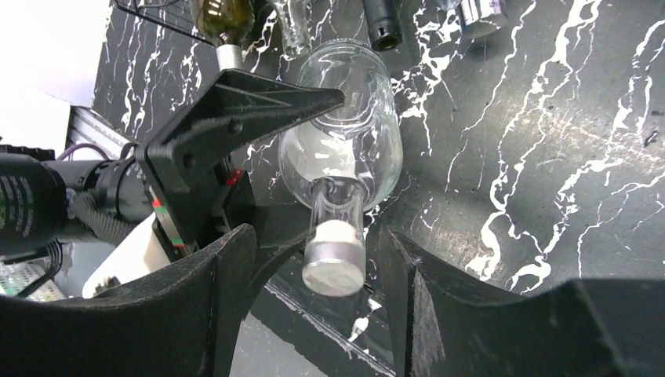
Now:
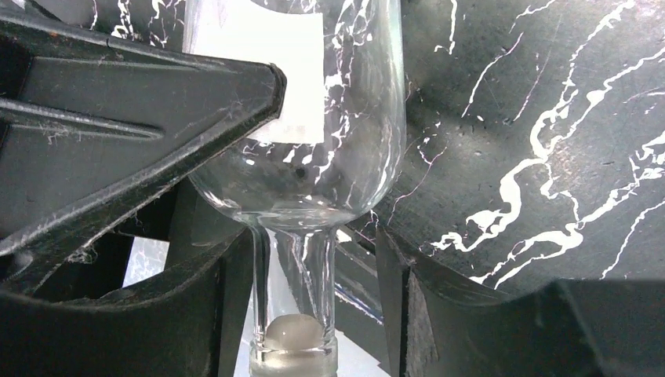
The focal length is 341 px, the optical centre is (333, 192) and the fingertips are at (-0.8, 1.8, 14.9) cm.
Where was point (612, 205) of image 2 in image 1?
[558, 236]
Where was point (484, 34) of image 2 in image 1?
[447, 143]
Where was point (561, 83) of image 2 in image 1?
[497, 162]
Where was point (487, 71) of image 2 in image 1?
[453, 162]
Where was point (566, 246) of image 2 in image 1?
[541, 276]
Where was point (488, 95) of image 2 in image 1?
[458, 175]
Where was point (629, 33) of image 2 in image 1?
[522, 132]
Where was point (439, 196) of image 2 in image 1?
[443, 250]
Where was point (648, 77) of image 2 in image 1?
[542, 152]
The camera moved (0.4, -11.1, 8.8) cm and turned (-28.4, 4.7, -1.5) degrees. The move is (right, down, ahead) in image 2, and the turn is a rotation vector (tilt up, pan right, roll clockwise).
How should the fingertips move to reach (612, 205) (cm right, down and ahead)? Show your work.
Same point in image 1: (558, 236)
Lens distortion: small
Without the rotation = (558, 236) rotated by (28.4, -4.7, 1.5) degrees = (532, 69)
Shift in y = 69 − 205 = -136 px
Pixels from centre = 69 − 192 = -123 px
Depth = (focal length × move down − pixels from centre × move ahead) / shift = (341 × (-11.1) − (-123) × 8.8) / (-136) = (-3785.1 − (-1082.4)) / (-136) = -2702.7 / (-136) = 19.9 cm
Right of the camera ≈ 16.6 cm
Down from the camera ≈ 0.8 cm
From the fingertips = (right, down, depth) − fingertips = (16.6, 0.8, 19.9) − (-0.8, 1.8, 14.9) = (17.4, -1.0, 5.0) cm
Between the fingers? no
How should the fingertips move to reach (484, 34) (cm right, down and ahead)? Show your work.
Same point in image 1: (447, 143)
Lens distortion: small
Without the rotation = (447, 143) rotated by (28.4, -4.7, 1.5) degrees = (442, -53)
Shift in y = -53 − 34 = -87 px
Pixels from centre = -53 − 192 = -245 px
Depth = (focal length × move down − pixels from centre × move ahead) / shift = (341 × (-11.1) − (-245) × 8.8) / (-87) = (-3785.1 − (-2156)) / (-87) = -1629.1 / (-87) = 18.7 cm
Right of the camera = (x − centre x) × depth / focal length = (484 − 333) × 18.7 / 341 = 8.3 cm
Down from the camera = (y − centre y) × depth / focal length = (34 − 192) × 18.7 / 341 = -8.7 cm
From the fingertips = (right, down, depth) − fingertips = (8.3, -8.7, 18.7) − (-0.8, 1.8, 14.9) = (9.1, -10.5, 3.8) cm
Between the fingers? no
